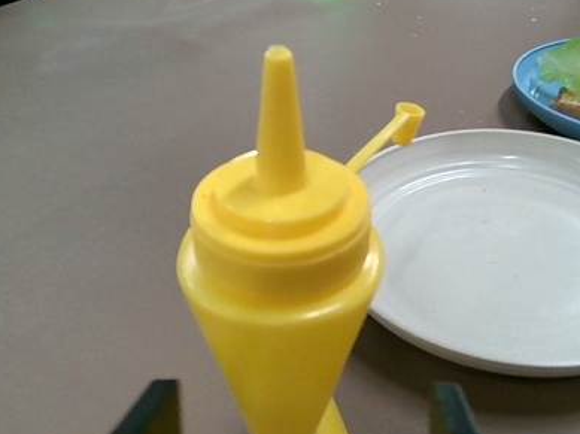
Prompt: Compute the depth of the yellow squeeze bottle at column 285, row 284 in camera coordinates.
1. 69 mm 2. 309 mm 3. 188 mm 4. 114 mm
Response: 4

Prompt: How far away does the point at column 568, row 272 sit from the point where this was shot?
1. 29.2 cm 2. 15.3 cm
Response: 1

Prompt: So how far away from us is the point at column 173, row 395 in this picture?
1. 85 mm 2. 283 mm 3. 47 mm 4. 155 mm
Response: 4

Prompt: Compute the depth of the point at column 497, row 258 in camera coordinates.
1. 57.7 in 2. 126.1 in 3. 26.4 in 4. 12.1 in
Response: 4

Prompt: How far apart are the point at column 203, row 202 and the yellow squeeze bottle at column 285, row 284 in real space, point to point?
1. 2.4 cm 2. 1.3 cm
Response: 1

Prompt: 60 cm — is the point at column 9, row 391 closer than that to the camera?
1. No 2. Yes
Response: 2

